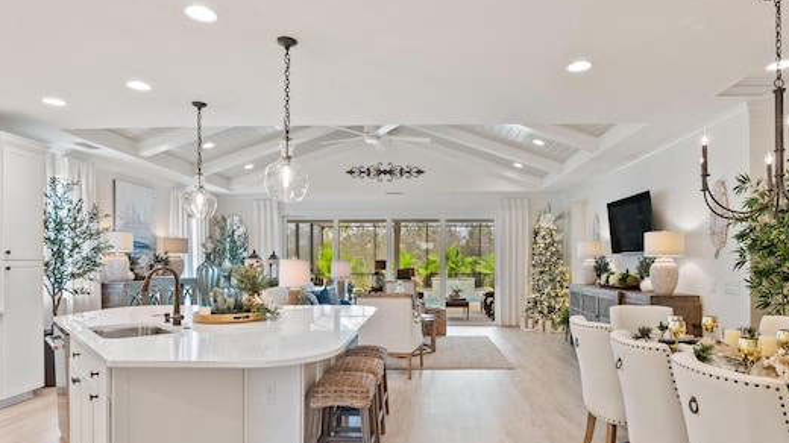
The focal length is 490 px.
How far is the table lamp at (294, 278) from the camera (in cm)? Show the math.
Edge pixels: (294, 258), (294, 304)
Real size ≈ 33.9 cm
Apparent size = 304 − 258 = 46 px
Depth = focal length × real size / apparent size = 490 × 33.9 / 46 = 361.1 cm
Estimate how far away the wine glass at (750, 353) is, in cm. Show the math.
Edge pixels: (745, 335), (750, 370)
Real size ≈ 17.2 cm
Apparent size = √((750 − 745)² + (370 − 335)²) = 35 px
Depth = focal length × real size / apparent size = 490 × 17.2 / 35 = 240.8 cm
